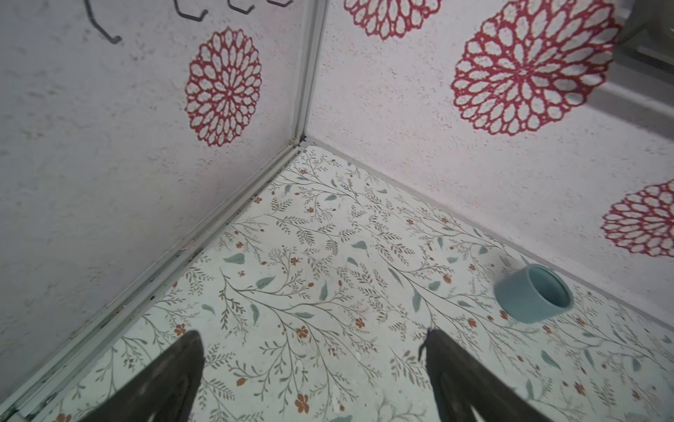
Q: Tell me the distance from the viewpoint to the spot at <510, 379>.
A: about 0.358 m
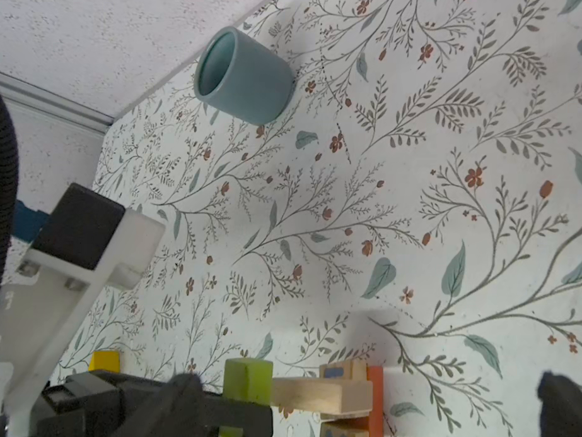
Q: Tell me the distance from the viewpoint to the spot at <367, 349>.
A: about 0.304 m
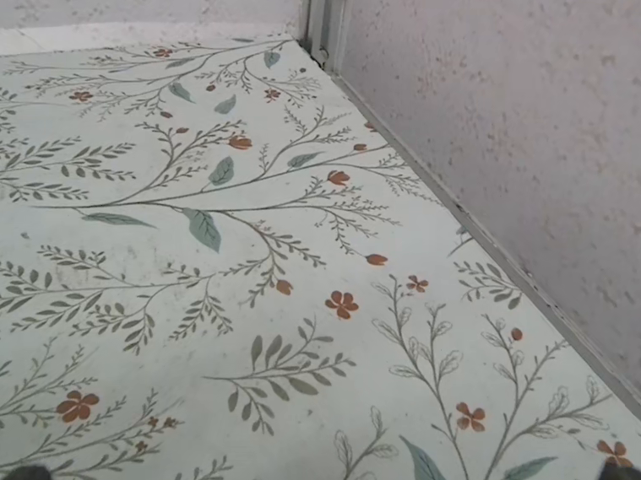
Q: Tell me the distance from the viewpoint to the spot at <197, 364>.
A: about 0.263 m
